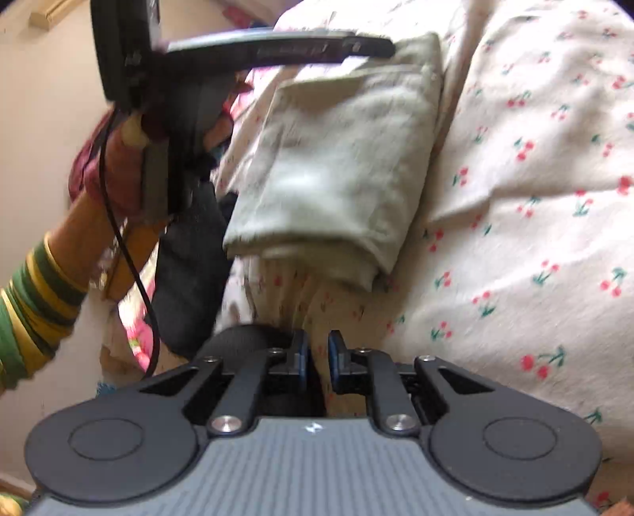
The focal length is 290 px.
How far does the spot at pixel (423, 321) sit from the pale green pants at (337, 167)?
approx. 143 mm

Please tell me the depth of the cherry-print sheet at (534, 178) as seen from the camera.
approx. 128 mm

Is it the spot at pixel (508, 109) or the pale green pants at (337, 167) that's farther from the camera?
the pale green pants at (337, 167)

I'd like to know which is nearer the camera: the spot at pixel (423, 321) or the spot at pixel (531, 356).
the spot at pixel (531, 356)

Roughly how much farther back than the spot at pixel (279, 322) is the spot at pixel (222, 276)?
approx. 113 mm

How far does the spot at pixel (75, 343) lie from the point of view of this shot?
approx. 1302 mm

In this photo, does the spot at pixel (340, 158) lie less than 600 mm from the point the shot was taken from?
yes

